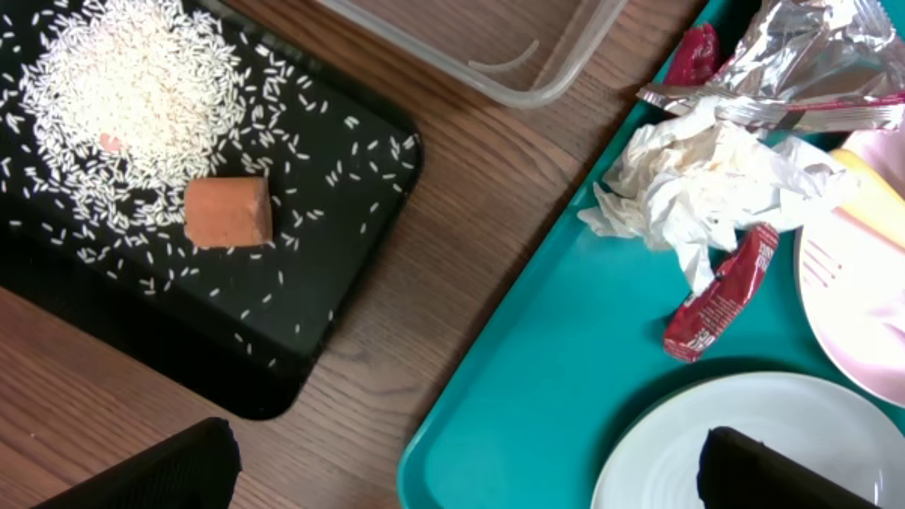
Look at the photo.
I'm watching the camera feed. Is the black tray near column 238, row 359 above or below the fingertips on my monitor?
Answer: In the picture, the black tray near column 238, row 359 is above the fingertips.
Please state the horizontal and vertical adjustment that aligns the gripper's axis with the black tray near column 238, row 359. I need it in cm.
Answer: You'd move 14.1 cm left and 10.7 cm down.
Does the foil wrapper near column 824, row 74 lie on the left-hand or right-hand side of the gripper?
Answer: That's right.
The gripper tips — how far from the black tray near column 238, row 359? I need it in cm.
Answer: About 24.7 cm from the black tray near column 238, row 359.
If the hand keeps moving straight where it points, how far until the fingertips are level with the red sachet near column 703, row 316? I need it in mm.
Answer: 155 mm forward.
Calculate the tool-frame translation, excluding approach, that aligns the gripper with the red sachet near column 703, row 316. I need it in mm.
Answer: It's 127 mm right and 65 mm down in the gripper's frame.
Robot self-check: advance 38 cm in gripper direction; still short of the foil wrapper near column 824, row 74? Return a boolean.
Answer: False
